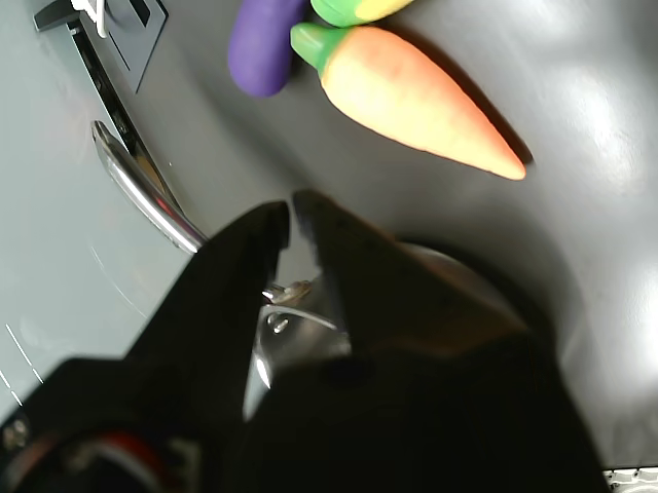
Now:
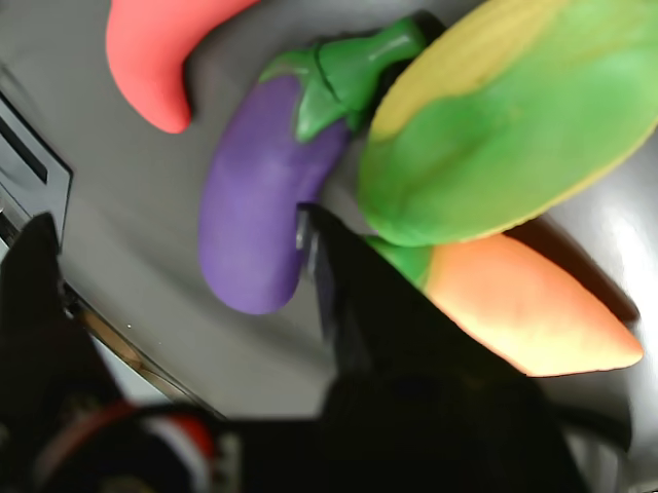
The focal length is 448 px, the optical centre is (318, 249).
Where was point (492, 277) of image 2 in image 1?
[380, 49]
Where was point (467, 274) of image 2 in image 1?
[363, 43]
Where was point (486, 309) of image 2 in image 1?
[371, 64]
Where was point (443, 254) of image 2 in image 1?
[353, 32]
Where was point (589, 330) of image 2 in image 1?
[457, 111]
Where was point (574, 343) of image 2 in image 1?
[441, 115]
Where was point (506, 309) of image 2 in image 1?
[385, 68]
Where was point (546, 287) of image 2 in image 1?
[421, 67]
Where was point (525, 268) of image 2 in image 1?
[407, 52]
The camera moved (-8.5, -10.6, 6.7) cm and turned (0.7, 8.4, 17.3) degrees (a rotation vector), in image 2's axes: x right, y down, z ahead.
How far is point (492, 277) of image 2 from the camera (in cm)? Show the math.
In image 1: (380, 49)
Lens distortion: too large to triangulate
Depth ≈ 13.4 cm
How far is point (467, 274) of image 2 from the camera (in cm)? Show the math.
In image 1: (363, 43)
Lens distortion: too large to triangulate
Depth ≈ 13.5 cm
